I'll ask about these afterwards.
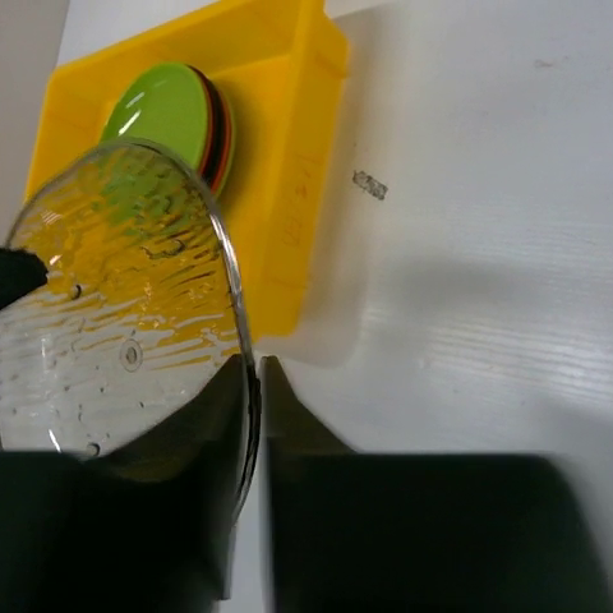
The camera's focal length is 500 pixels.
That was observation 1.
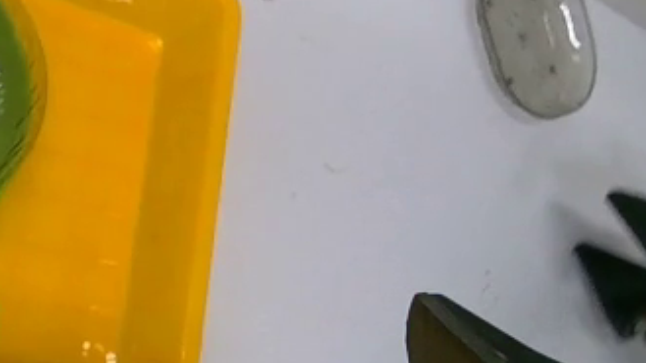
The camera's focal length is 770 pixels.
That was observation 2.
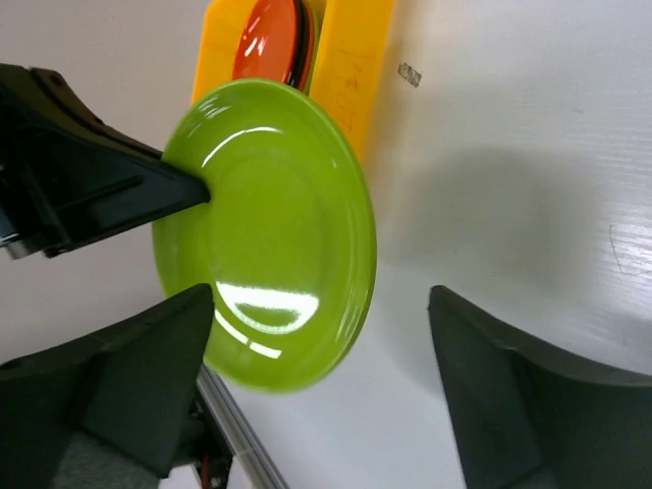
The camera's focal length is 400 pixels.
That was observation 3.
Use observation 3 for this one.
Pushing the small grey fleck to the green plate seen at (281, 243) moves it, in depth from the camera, closer
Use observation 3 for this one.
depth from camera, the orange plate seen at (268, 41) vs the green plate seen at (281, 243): farther
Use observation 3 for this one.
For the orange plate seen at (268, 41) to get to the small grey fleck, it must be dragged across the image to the right.
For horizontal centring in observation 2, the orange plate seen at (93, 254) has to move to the right.
